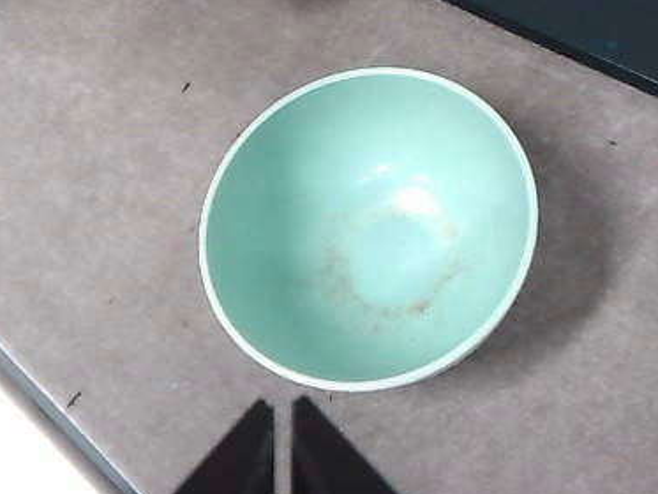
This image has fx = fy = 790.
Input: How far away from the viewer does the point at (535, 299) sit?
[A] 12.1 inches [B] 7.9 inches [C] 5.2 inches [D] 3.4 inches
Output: A
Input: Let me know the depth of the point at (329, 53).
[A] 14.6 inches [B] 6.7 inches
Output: A
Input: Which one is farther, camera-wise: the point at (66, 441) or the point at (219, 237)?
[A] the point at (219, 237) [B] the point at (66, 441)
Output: B
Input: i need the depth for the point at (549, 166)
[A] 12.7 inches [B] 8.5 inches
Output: A
